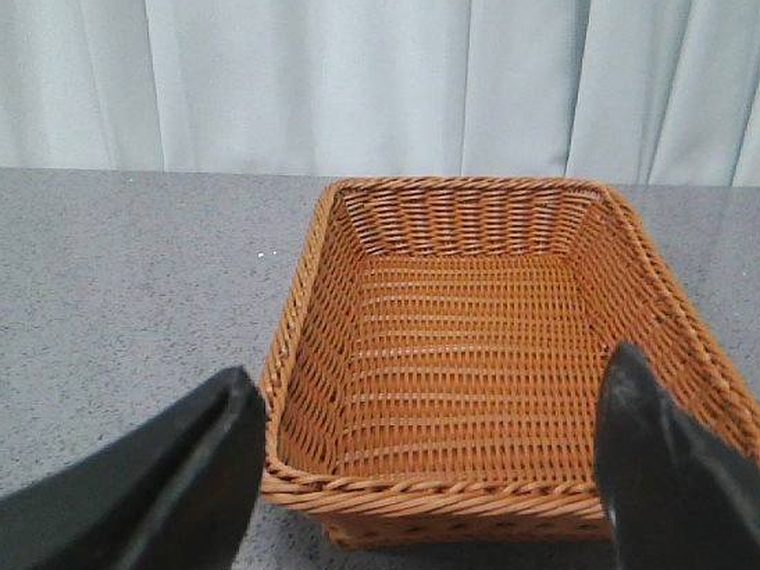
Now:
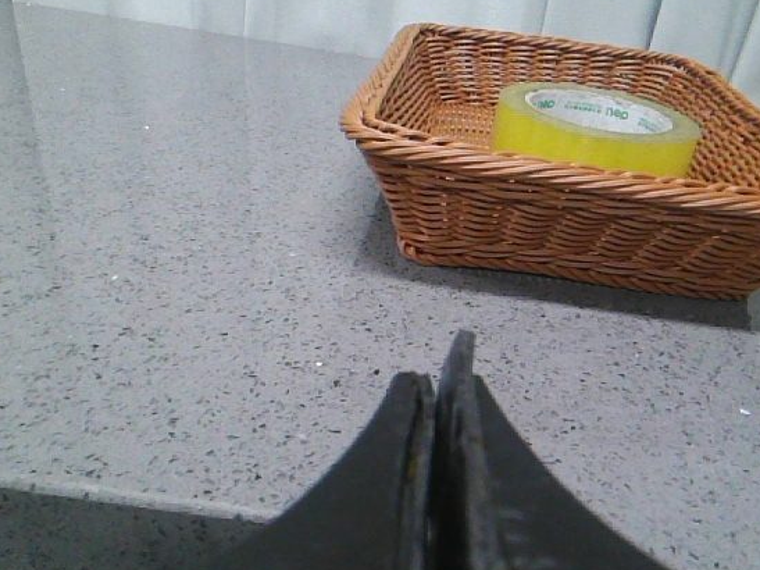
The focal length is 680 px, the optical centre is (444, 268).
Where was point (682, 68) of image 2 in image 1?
[599, 197]
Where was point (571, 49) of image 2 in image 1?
[489, 187]
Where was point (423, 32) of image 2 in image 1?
[340, 192]
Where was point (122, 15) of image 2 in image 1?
[37, 165]
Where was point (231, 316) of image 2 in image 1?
out of view
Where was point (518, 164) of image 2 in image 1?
[418, 502]
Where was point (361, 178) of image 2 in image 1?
hidden
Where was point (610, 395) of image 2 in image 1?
out of view
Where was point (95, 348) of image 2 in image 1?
out of view
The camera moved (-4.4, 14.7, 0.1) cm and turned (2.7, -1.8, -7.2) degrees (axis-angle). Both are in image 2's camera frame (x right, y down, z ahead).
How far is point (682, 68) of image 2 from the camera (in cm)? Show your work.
Same point in image 1: (599, 197)
Lens distortion: small
Without the rotation = (599, 197) rotated by (-2.7, 1.8, 7.2) degrees = (627, 250)
Parallax in y = 250 − 68 = 182 px
Pixels from centre = 250 − 268 = -18 px
Depth = (focal length × move down − pixels from centre × move ahead) ÷ parallax = (680 × 14.7 − (-18) × 0.1) ÷ 182 = (9996 − (-1.8)) ÷ 182 = 9997.8 ÷ 182 = 54.9 cm
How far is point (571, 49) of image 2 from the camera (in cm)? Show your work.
Same point in image 1: (489, 187)
Lens distortion: small
Without the rotation = (489, 187) rotated by (-2.7, 1.8, 7.2) degrees = (518, 227)
Parallax in y = 227 − 49 = 178 px
Pixels from centre = 227 − 268 = -41 px
Depth = (focal length × move down − pixels from centre × move ahead) ÷ parallax = (680 × 14.7 − (-41) × 0.1) ÷ 178 = (9996 − (-4.1)) ÷ 178 = 10000.1 ÷ 178 = 56.2 cm
